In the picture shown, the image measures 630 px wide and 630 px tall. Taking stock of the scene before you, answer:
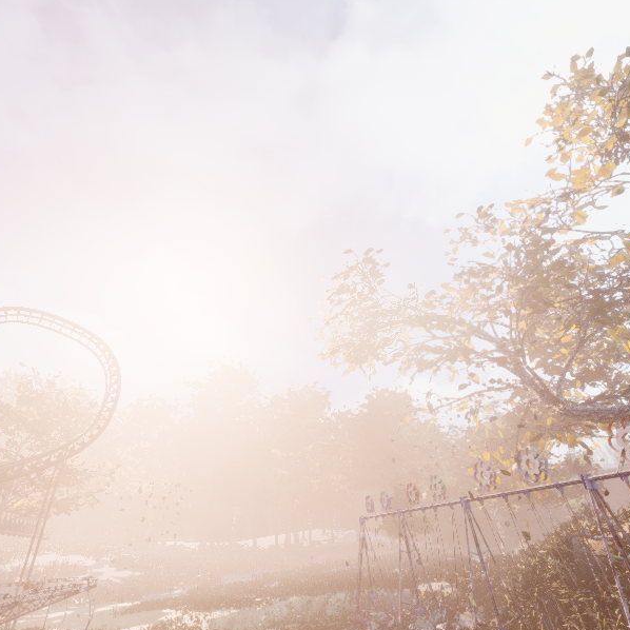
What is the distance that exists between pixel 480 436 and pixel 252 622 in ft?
170

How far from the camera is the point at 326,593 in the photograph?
28379 millimetres

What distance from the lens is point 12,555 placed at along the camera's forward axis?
45.5 m

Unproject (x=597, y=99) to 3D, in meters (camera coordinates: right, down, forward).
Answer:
(21.80, -16.57, 26.64)

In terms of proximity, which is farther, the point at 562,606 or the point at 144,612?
the point at 144,612

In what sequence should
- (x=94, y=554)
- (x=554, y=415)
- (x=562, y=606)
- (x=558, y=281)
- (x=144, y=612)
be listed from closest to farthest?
1. (x=562, y=606)
2. (x=558, y=281)
3. (x=144, y=612)
4. (x=554, y=415)
5. (x=94, y=554)

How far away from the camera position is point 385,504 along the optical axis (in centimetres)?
2163

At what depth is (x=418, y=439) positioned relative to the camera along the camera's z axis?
66.5 m

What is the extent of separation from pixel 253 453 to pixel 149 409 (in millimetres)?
23494

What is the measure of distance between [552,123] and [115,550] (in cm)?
8260

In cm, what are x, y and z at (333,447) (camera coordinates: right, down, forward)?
(399, 2951, 7470)

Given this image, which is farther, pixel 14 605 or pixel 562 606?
pixel 562 606

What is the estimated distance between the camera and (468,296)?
89.8 ft

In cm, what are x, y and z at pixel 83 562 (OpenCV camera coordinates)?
(-3413, 3654, 4870)

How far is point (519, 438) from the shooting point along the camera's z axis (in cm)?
4729

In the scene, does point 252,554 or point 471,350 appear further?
point 252,554

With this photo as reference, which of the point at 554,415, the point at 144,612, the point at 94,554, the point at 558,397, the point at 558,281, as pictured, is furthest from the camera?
the point at 94,554

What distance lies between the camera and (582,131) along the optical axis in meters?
23.7

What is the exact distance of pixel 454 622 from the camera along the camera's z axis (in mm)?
20736

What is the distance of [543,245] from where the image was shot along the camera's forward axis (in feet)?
83.2

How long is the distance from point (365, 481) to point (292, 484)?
17758mm

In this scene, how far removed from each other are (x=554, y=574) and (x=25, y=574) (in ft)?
178

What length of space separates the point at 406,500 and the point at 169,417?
5017 centimetres
